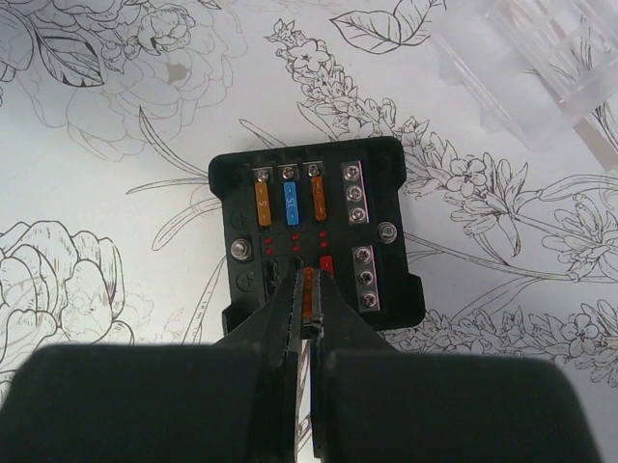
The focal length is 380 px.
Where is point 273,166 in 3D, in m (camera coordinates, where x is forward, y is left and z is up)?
(0.174, 0.018, 0.031)

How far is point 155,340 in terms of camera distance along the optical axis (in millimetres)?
195

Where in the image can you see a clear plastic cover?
[532, 67]

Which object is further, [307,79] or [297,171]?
[307,79]

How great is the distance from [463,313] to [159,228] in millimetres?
165

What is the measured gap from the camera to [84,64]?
8.20 inches

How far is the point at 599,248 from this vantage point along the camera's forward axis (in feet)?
0.652

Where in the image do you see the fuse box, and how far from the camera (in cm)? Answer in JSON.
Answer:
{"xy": [373, 206], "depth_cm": 17.2}

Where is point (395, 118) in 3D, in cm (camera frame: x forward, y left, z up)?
(20.5, -4.5, 6.3)

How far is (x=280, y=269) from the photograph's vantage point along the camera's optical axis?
0.170 metres

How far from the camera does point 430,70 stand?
207 millimetres

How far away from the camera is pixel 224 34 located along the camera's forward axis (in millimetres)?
209

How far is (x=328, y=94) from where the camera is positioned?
206 millimetres

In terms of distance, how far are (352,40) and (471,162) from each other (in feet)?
0.307

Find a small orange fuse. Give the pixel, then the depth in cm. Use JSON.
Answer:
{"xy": [308, 295], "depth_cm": 11.3}

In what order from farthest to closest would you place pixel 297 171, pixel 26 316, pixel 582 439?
pixel 26 316 > pixel 297 171 > pixel 582 439

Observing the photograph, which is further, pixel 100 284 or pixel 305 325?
pixel 100 284

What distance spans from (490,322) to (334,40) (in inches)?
6.81

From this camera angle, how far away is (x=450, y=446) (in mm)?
29
